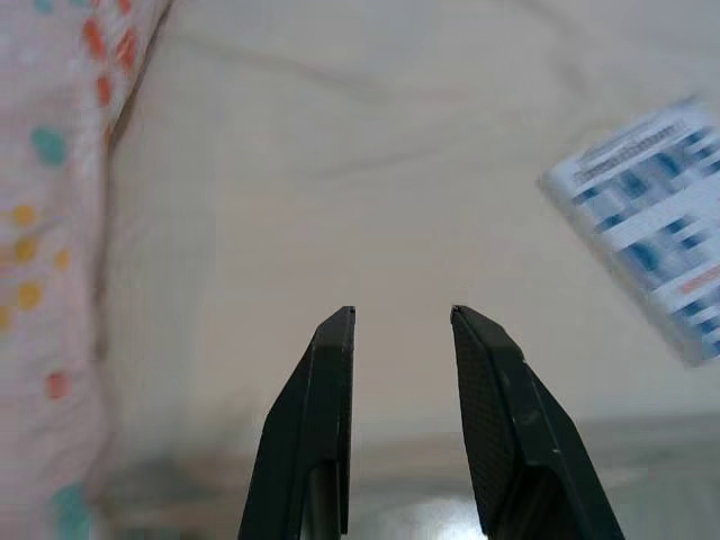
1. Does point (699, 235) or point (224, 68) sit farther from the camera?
I think point (224, 68).
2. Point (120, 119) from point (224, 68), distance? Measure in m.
Roughly 0.116 m in a straight line.
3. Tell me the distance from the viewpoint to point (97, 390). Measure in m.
About 0.287 m from the camera.
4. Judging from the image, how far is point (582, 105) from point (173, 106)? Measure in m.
They're about 0.401 m apart.
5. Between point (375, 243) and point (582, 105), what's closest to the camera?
Point (375, 243) is closer.
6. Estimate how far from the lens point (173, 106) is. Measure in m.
0.439 m or so.
